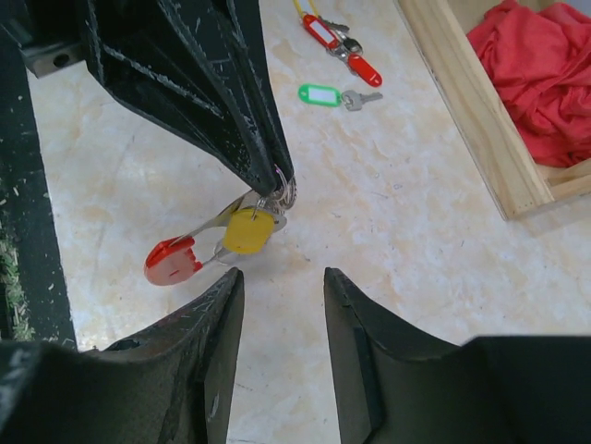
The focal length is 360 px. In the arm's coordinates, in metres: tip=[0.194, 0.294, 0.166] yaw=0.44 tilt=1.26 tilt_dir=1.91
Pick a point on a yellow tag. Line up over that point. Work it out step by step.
Yellow tag: pixel (247, 236)
Where the gripper would land: (229, 317)
Error right in the picture ~ -0.014 m (measured parallel to the ground, though from here the point appears right of the landing spot)
Error up in the picture ~ 0.023 m
Picture right, in the arm's axes = (cos(yaw), sin(yaw)) = (cos(0.44), sin(0.44)) = (0.905, 0.426)
Picture up, in the arm's axes = (-sin(yaw), cos(yaw)) = (-0.426, 0.905)
Move = error right * picture right + error up * picture up = -0.014 * (0.905, 0.426) + 0.023 * (-0.426, 0.905) = (-0.022, 0.015) m
New position = tip + move = (0.194, 0.294) + (-0.022, 0.015) = (0.172, 0.309) m
Distance to move = sqrt((-0.022)**2 + 0.015**2) = 0.027 m
Lined up to begin with (within 0.02 m)? 0.027 >= 0.02, so no
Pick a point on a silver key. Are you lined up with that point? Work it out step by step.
Silver key: pixel (354, 101)
Where the gripper would land: (229, 317)
Error right in the picture ~ 0.118 m
Error up in the picture ~ 0.235 m
Picture right, in the arm's axes = (cos(yaw), sin(yaw)) = (cos(0.44), sin(0.44)) = (0.905, 0.426)
Picture up, in the arm's axes = (-sin(yaw), cos(yaw)) = (-0.426, 0.905)
Move = error right * picture right + error up * picture up = 0.118 * (0.905, 0.426) + 0.235 * (-0.426, 0.905) = (0.007, 0.263) m
New position = tip + move = (0.194, 0.294) + (0.007, 0.263) = (0.201, 0.557) m
Distance to move = sqrt(0.007**2 + 0.263**2) = 0.263 m
Lined up (within 0.02 m)? 0.263 >= 0.02, so no
